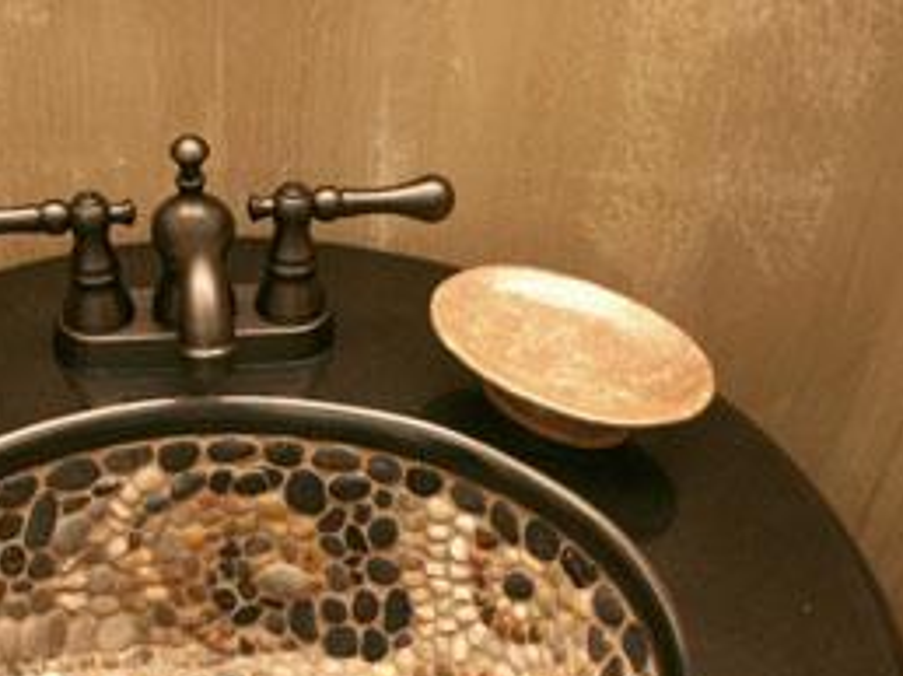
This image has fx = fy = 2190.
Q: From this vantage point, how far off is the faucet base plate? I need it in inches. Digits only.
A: 44.6
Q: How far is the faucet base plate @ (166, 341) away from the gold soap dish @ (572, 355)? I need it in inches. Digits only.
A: 8.2
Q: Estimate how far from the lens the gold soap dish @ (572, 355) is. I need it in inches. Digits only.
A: 44.1
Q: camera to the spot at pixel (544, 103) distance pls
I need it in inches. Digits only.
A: 47.7
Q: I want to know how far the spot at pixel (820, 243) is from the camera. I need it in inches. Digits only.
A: 47.8
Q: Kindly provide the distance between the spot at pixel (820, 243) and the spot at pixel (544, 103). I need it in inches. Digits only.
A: 6.8
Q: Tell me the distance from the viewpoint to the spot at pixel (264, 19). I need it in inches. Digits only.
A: 46.7
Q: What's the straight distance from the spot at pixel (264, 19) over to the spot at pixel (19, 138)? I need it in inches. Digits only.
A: 6.1
